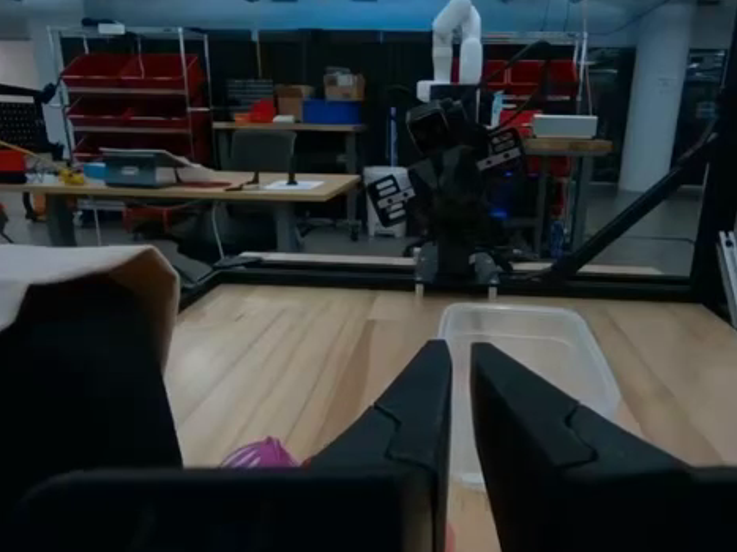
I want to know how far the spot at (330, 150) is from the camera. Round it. It's roughly 4.2 metres from the lens.
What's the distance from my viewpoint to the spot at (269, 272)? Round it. The spot at (269, 272) sits about 0.8 metres away.
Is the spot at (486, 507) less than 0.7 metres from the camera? Yes.
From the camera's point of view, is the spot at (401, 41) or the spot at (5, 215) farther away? The spot at (401, 41) is further away.
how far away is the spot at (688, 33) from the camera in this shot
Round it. It's about 4.3 metres away.
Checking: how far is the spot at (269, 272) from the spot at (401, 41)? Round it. It comes to 4.0 metres.
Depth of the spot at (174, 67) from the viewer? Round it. 4.9 metres, roughly.
